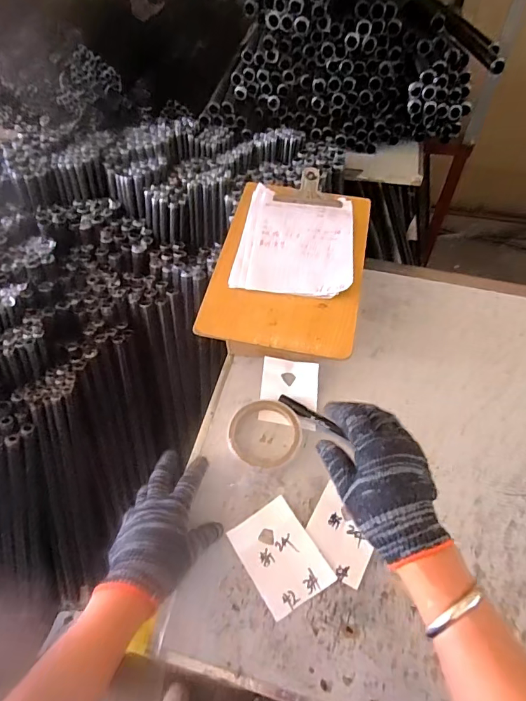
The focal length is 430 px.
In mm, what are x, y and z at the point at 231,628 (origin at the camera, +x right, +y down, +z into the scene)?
(-33, 292, 447)

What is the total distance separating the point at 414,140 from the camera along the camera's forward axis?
35.20 inches

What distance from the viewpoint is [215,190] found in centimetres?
78.6

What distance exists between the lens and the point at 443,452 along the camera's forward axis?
54.7cm

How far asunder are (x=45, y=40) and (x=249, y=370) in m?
0.790

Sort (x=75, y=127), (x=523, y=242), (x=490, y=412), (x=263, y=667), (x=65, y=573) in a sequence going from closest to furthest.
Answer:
(x=263, y=667) → (x=490, y=412) → (x=65, y=573) → (x=75, y=127) → (x=523, y=242)

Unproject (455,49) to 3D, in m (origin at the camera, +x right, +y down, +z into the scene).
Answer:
(0.323, -0.504, 0.713)

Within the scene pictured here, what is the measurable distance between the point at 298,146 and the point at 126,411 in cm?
60.6

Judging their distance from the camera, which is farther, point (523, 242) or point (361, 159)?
point (523, 242)

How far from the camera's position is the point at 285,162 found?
2.679ft

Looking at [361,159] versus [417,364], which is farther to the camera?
[361,159]

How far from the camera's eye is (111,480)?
0.829 metres

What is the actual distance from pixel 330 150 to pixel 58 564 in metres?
0.941

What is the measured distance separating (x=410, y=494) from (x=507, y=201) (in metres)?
2.091

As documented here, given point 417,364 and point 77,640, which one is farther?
point 417,364

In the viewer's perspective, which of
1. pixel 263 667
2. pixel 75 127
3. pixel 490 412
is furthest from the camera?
pixel 75 127

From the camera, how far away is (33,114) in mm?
940

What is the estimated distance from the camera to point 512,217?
1.984 meters

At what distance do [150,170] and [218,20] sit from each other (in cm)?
70.2

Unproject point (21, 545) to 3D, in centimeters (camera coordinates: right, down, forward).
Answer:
(-43.8, 35.5, 77.4)

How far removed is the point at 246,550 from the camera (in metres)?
0.485

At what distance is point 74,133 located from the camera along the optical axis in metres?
0.901

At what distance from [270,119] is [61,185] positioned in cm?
44.3
